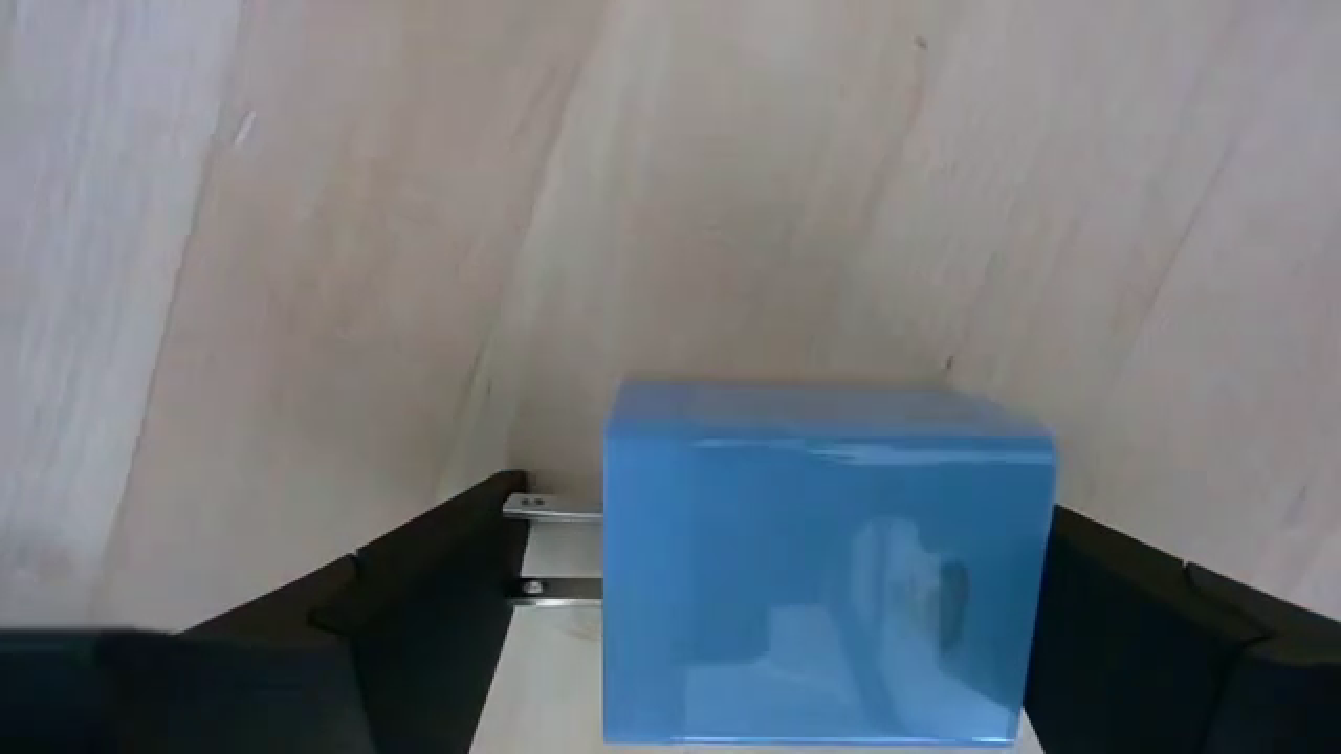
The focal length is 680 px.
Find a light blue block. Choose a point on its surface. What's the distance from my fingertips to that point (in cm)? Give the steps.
Where the fingertips would meet: pixel (739, 503), depth ~ 11.0 cm
Light blue block: pixel (828, 564), depth ~ 7.5 cm
Ahead = object depth - fingertip depth = 7.5 - 11.0 = -3.5 cm
Right of the fingertips ~ 0.7 cm
Down from the fingertips ~ 0.1 cm
Distance = sqrt(ahead**2 + right**2 + down**2) = sqrt((-3.5)**2 + 0.7**2 + 0.1**2) = 3.6 cm
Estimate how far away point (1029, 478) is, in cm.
7.3
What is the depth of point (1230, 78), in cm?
8.1
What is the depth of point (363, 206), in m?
0.085
